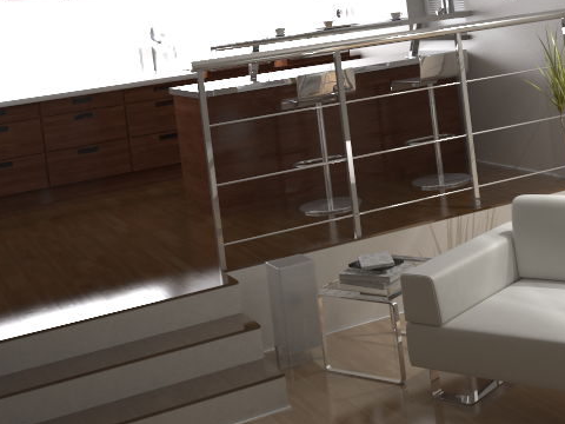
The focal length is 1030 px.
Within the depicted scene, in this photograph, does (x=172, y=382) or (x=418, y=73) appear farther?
(x=418, y=73)

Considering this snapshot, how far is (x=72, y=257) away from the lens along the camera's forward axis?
20.1 ft

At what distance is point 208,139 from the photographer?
5233 millimetres

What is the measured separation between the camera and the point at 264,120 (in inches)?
263

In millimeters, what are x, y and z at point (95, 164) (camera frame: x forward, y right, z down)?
(8027, -1396, -373)

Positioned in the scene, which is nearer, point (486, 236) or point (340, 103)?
point (486, 236)

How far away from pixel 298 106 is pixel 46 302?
205 cm

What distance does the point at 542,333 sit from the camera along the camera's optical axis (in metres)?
4.00

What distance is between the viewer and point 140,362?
473 centimetres

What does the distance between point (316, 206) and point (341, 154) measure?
40 cm

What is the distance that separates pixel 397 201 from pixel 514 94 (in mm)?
1112

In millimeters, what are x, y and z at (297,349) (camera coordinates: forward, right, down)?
(5202, 79, 640)

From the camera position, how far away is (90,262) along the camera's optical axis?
234 inches

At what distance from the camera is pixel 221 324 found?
5007mm

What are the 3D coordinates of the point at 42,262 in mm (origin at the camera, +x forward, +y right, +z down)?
(6106, -1327, 254)

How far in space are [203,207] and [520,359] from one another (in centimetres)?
321

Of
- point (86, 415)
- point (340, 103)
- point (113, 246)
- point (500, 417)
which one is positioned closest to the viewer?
point (500, 417)

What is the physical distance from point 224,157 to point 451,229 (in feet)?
5.22

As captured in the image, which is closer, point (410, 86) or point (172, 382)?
point (172, 382)

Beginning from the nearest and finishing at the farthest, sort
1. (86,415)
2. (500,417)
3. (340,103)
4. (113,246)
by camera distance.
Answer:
1. (500,417)
2. (86,415)
3. (340,103)
4. (113,246)

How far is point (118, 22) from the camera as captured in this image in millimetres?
8544

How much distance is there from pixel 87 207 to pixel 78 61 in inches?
54.7

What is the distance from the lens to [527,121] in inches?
259
